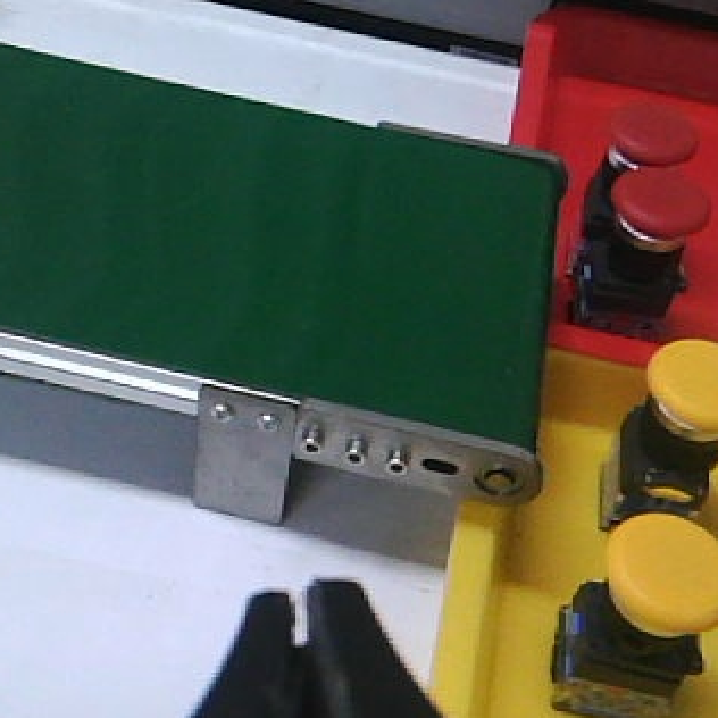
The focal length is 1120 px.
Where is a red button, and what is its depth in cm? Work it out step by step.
Position in the image: (653, 135)
Endpoints: (612, 134), (696, 134)
Span in the image = 696 - 612 = 84 px
Physical span: about 3.4 cm
Depth = focal length * physical span / span in the image = 1120 * 3.4 / 84 = 45.3 cm
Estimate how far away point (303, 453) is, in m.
0.37
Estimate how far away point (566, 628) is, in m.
0.36
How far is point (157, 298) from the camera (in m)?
0.38
